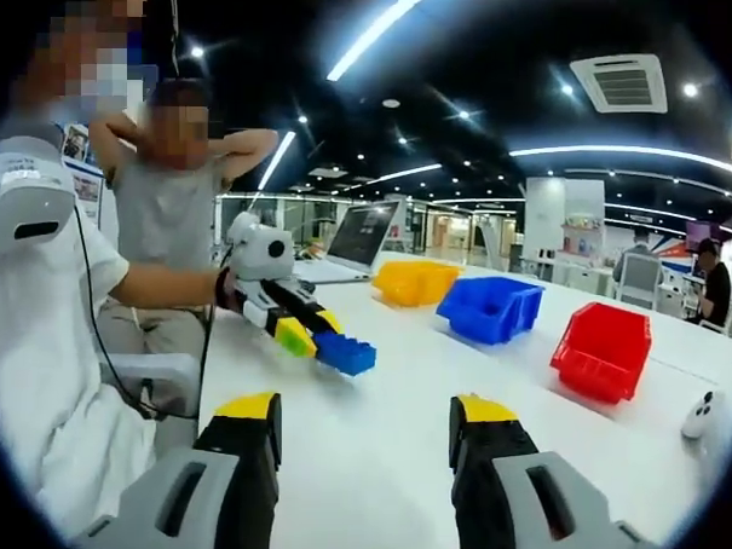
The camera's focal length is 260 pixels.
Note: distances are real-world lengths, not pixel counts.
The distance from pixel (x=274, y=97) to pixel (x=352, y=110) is 115 cm.
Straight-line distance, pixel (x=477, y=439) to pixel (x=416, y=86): 336 cm.
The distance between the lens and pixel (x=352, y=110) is 315 cm.
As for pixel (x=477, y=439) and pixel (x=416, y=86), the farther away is pixel (x=416, y=86).
